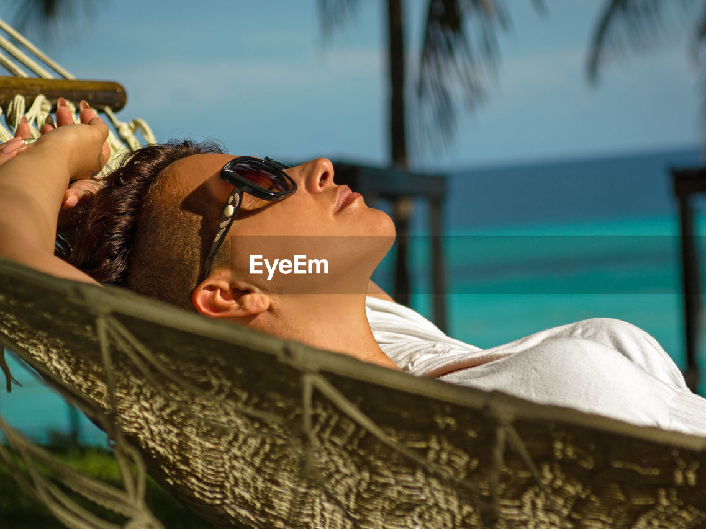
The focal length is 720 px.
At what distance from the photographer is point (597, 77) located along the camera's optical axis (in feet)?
24.1

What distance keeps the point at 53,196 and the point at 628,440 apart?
3.42 feet

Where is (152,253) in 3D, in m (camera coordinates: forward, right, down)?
(1.51, -0.42, -0.02)

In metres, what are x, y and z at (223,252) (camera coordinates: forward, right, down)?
(1.48, -0.27, -0.02)

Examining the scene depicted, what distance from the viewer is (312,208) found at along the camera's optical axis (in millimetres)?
1508

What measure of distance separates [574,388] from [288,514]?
1.60ft

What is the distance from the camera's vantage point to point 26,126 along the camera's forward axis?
1.78 m

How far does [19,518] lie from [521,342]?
290 centimetres

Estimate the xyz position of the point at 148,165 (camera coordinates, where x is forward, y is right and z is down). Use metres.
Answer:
(1.66, -0.47, -0.23)

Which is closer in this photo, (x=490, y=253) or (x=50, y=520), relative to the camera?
(x=50, y=520)

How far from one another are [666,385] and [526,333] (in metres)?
16.3

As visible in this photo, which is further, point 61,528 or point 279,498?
point 61,528

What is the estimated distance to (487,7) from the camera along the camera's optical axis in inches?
200

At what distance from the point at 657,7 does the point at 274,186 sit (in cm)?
596

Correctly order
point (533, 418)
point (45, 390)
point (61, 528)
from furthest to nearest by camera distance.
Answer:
1. point (45, 390)
2. point (61, 528)
3. point (533, 418)

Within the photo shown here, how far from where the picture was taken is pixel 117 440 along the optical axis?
0.92 m

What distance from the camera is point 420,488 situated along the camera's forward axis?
38.3 inches

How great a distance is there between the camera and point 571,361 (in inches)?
44.3

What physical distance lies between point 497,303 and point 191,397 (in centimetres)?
2088

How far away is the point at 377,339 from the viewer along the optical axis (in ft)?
6.01

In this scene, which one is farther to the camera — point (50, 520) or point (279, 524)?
point (50, 520)

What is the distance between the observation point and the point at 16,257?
3.40 ft

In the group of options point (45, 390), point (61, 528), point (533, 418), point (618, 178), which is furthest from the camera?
point (618, 178)
